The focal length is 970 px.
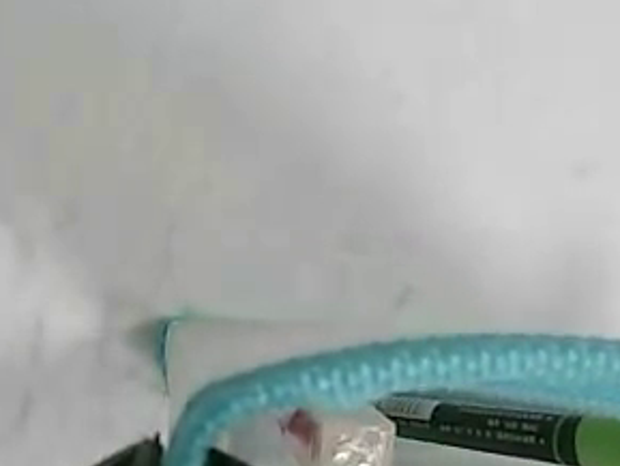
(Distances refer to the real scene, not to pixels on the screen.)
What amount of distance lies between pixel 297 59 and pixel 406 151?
1.86 inches

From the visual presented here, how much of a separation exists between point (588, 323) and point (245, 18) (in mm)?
153

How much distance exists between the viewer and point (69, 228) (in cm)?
29.4

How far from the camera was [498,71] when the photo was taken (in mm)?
339

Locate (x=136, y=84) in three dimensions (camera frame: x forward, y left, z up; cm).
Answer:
(30.6, 5.5, 4.7)

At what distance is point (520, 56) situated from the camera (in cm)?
34.2

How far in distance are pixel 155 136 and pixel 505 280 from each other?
0.411ft

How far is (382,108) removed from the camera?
12.85 inches

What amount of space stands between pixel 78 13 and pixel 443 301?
0.491 feet

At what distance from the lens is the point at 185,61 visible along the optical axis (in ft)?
1.020

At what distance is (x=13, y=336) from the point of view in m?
0.286

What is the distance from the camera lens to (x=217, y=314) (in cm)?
30.3

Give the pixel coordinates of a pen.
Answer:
[567, 441]

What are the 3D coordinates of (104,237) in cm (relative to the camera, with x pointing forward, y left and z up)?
(29.7, 6.4, -0.1)

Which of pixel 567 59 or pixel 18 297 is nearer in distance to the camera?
pixel 18 297

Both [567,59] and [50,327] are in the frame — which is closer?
[50,327]

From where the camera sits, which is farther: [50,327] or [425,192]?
[425,192]

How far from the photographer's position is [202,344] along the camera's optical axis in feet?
0.975
